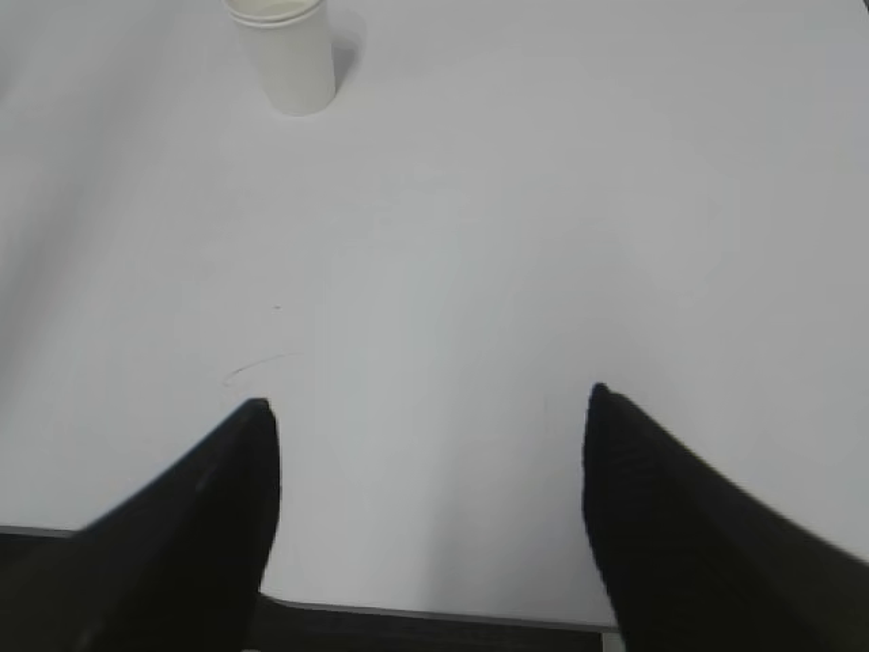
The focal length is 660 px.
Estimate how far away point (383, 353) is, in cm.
40.1
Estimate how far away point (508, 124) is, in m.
0.504
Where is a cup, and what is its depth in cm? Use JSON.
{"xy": [285, 33], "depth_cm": 44.7}
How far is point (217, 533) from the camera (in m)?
0.088
